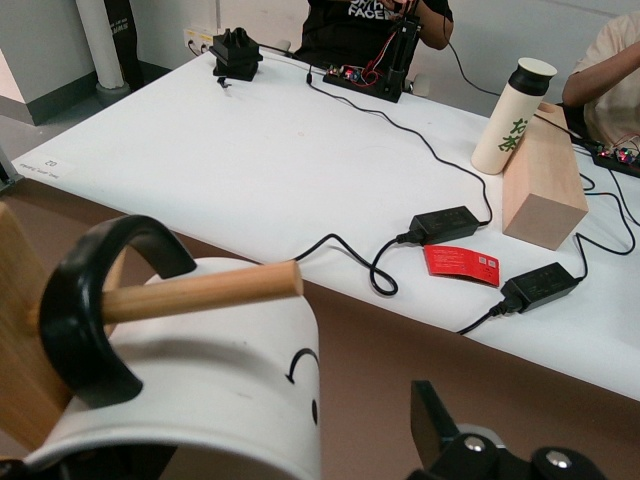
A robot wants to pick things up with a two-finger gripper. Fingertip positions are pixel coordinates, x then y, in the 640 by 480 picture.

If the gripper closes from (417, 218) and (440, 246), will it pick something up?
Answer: Yes

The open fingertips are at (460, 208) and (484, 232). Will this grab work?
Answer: No

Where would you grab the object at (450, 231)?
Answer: [[408, 221], [431, 247]]

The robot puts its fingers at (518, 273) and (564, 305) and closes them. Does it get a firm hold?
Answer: Yes

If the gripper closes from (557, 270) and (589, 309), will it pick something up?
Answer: No

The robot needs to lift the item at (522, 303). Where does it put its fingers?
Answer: [[508, 276], [537, 317]]

